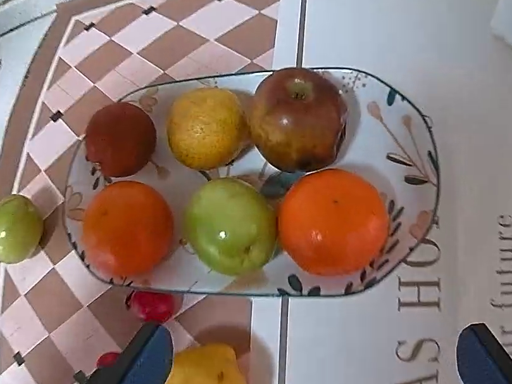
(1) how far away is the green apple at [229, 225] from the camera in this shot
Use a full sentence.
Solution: By my estimate, the green apple at [229, 225] is 0.212m from the camera.
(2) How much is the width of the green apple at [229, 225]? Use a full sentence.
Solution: The green apple at [229, 225] is roughly 0.050m across.
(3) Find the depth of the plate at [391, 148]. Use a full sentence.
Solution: The distance between the lens and the plate at [391, 148] is 0.260m.
